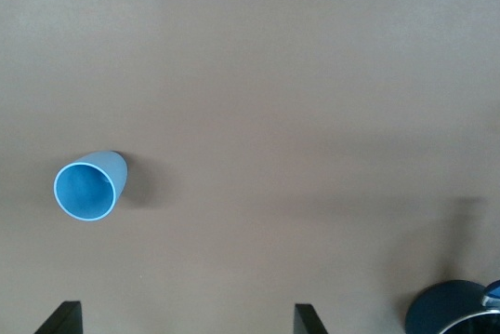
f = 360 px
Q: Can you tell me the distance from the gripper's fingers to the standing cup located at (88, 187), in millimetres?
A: roughly 391 mm
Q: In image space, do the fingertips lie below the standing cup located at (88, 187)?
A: yes
